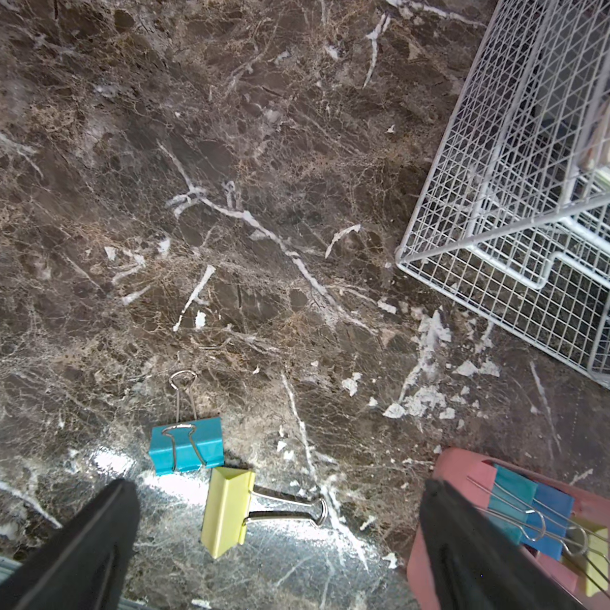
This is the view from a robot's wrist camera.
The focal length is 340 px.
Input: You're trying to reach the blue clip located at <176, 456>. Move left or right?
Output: Left, that's it.
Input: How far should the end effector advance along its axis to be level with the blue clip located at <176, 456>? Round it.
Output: Approx. 11cm.
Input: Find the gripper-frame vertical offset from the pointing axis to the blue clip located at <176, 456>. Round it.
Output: It's 11cm down in the gripper's frame.
